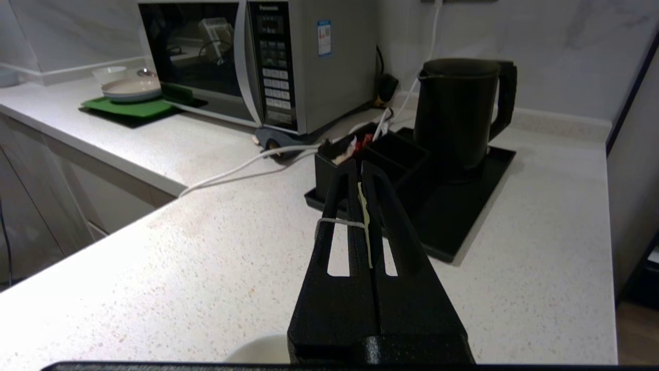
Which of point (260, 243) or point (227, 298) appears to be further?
point (260, 243)

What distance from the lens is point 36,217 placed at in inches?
57.39

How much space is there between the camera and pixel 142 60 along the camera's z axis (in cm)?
150.1

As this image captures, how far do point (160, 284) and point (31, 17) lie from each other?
4.567 feet

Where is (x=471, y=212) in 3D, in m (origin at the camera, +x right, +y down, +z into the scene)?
(0.208, 0.031, 0.495)

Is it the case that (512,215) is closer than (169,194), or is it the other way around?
(512,215)

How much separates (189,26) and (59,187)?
3.045 feet

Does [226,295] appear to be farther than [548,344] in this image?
Yes

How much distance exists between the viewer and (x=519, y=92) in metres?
0.764

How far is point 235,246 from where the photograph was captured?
1.493ft

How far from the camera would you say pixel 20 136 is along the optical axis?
121.7 cm

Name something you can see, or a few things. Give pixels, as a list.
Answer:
- string [335, 221]
- white cable [243, 165]

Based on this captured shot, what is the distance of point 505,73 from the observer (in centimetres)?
53.9

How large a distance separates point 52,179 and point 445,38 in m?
1.428

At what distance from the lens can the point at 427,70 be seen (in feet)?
1.727

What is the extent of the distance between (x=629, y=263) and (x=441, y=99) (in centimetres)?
67.9

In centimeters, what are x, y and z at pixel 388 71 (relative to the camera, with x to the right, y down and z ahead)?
(15.3, -32.1, 89.4)

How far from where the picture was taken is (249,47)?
63.9 cm
